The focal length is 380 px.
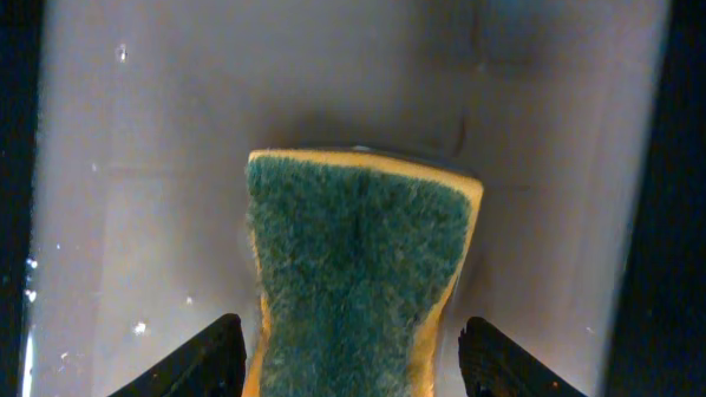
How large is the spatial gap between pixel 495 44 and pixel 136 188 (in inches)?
4.36

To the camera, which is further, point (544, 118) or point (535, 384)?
point (544, 118)

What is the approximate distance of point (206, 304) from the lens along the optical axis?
11.5 cm

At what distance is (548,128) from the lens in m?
0.103

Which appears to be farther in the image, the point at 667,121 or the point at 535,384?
the point at 667,121

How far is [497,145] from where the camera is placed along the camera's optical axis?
105 mm

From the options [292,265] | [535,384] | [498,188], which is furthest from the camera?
[498,188]

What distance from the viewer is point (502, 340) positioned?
7.8 centimetres

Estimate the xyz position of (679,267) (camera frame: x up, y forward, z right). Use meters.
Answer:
(-0.018, 0.098, 0.084)

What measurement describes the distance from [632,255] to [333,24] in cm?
10.3

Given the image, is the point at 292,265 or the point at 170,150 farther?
the point at 170,150

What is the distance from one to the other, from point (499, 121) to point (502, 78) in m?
0.011

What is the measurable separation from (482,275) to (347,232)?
47 millimetres

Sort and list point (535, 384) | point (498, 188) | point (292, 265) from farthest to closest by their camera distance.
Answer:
point (498, 188) → point (292, 265) → point (535, 384)

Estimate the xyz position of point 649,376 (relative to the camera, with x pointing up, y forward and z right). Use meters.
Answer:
(-0.047, 0.101, 0.079)

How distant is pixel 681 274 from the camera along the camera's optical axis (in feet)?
0.321

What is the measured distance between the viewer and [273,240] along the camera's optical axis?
0.084m

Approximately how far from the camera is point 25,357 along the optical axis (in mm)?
119

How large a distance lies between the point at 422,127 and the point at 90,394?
13.1cm

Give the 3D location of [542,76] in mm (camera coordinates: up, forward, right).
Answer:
(33, 102, 51)

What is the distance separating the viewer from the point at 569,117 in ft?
0.336

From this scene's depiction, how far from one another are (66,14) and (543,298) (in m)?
0.160

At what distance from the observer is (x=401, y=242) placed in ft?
0.269
